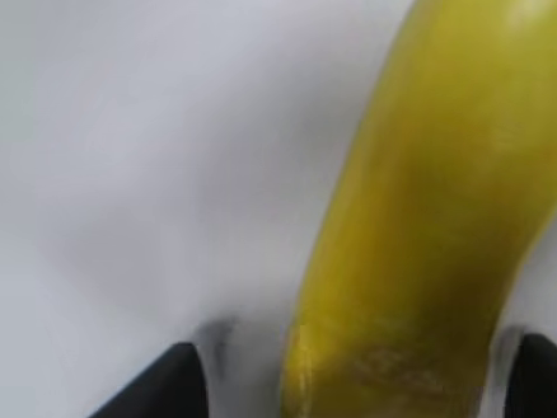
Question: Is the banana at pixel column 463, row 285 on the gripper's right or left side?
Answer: Right

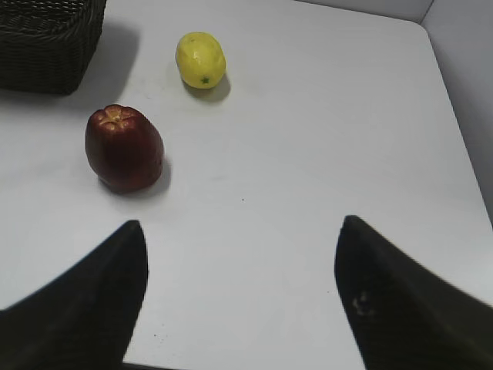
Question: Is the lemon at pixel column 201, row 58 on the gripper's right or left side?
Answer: Left

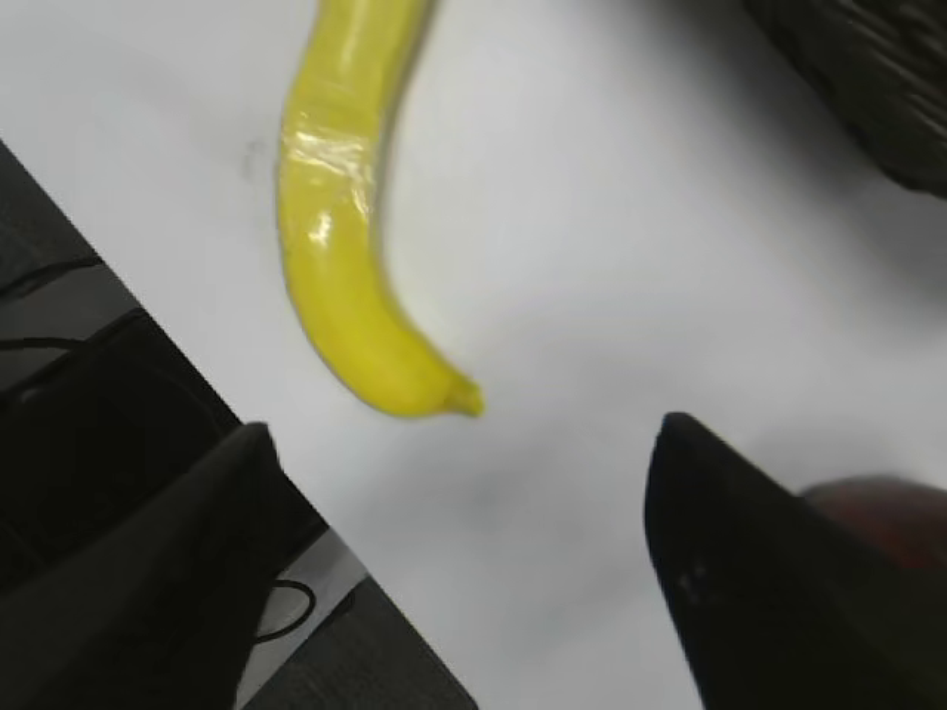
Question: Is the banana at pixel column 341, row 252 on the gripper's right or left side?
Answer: Left

